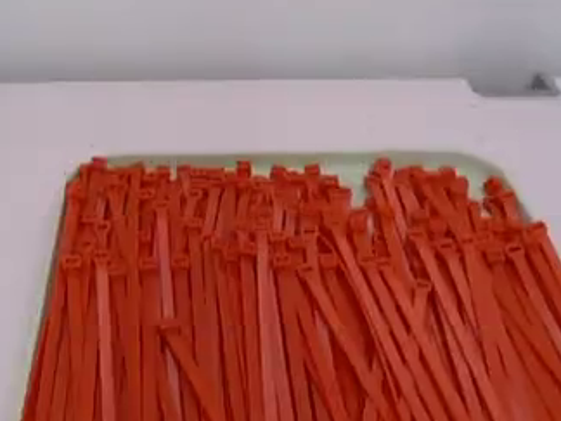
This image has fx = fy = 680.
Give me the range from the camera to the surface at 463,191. 40.9 cm
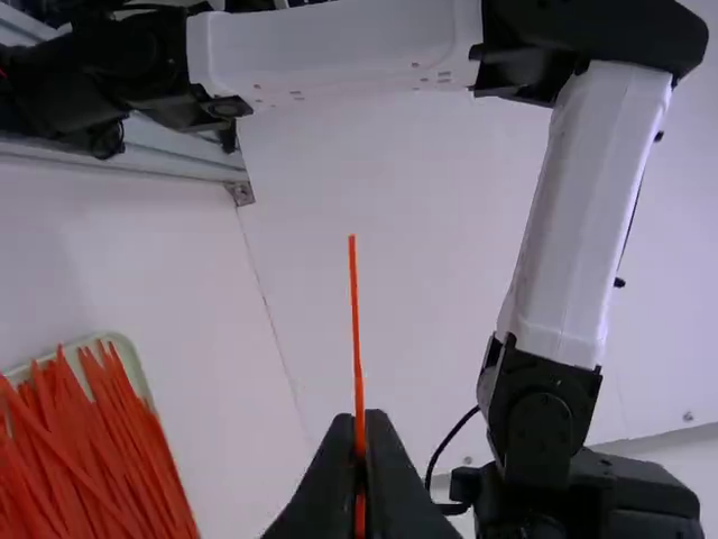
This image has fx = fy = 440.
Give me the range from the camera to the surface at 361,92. 31.0 cm
